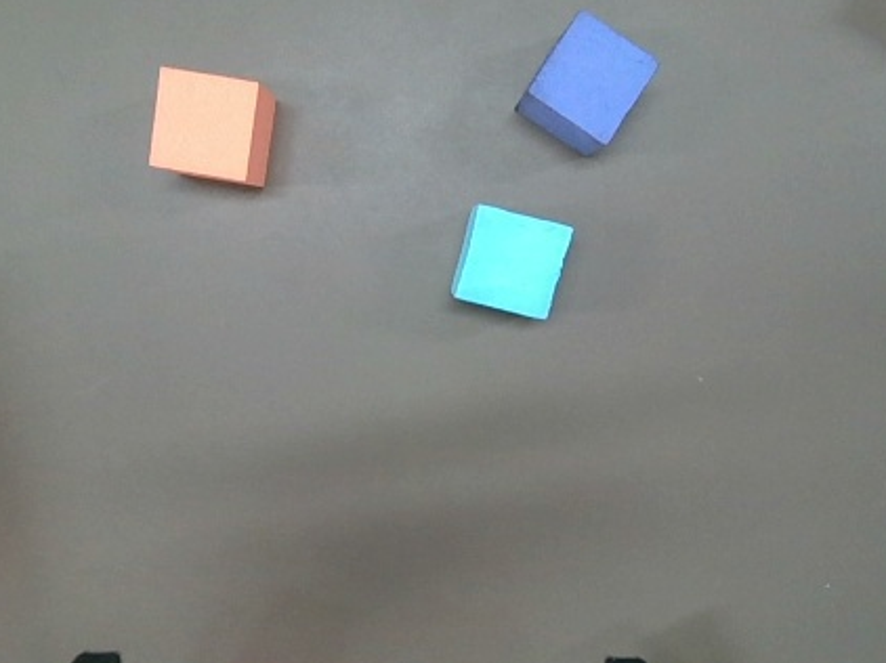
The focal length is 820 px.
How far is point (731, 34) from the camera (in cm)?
54.0
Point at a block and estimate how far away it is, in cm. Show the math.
Pixel: (595, 74)
Edge pixels: (548, 59), (629, 112)
Apparent span = √((629 - 548)² + (112 - 59)²) = 97 px
True span ≈ 5.8 cm
Distance from the camera = focal length × true span / apparent span = 820 × 5.8 / 97 = 49.0 cm
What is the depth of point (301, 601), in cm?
59.3
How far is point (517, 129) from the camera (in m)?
0.547
